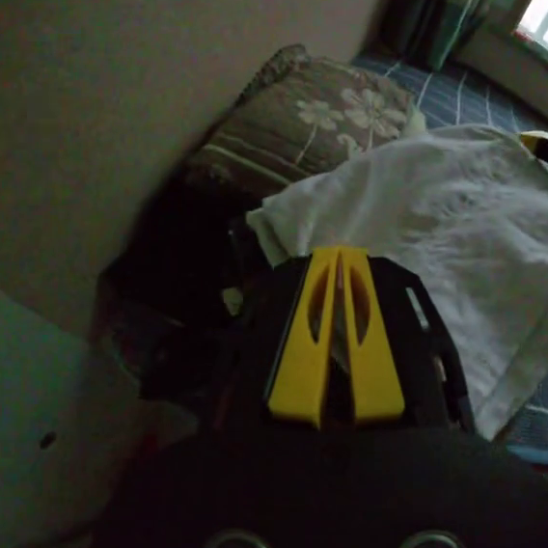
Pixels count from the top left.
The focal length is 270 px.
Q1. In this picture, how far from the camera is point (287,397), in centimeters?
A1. Point (287,397) sits about 6.7 centimeters away.

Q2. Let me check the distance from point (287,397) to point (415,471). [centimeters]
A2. Roughly 3.6 centimeters.

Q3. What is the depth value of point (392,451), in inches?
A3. Approximately 1.8 inches.

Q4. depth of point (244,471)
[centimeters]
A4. Looks like 4.9 centimeters.

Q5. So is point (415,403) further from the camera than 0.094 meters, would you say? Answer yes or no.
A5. No.

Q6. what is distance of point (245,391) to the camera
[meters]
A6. Its depth is about 0.071 meters.

